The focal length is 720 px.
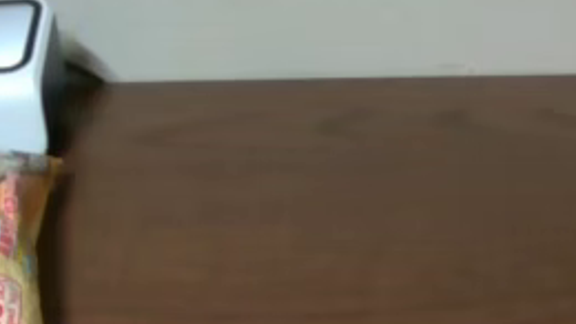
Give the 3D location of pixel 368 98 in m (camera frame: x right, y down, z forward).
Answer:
(0.065, -0.050, 0.578)

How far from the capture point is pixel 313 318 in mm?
352

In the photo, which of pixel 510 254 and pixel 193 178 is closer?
pixel 510 254

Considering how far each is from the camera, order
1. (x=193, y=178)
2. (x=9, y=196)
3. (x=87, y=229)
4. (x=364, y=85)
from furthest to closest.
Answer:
(x=364, y=85)
(x=193, y=178)
(x=87, y=229)
(x=9, y=196)

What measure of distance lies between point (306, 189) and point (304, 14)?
195mm

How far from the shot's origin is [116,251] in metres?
0.41

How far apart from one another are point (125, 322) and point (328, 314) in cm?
10.1

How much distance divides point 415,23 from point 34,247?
0.36 meters

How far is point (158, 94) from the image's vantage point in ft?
1.97

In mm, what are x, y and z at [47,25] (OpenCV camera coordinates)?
(-174, -98, 528)

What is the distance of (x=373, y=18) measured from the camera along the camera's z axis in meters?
0.59

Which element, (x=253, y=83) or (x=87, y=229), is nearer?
(x=87, y=229)

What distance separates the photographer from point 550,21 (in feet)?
1.94

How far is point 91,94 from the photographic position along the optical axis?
0.61 metres

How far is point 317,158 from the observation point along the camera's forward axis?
492 mm

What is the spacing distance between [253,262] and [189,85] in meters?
0.26

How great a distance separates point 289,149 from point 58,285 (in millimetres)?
190

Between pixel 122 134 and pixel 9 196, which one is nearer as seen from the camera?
pixel 9 196

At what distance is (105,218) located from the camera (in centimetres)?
43.9

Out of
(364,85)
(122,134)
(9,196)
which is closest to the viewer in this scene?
(9,196)

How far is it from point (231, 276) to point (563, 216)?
0.647 ft

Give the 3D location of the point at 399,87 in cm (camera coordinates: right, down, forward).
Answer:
(9.2, -6.0, 59.3)

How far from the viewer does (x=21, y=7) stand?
536 mm
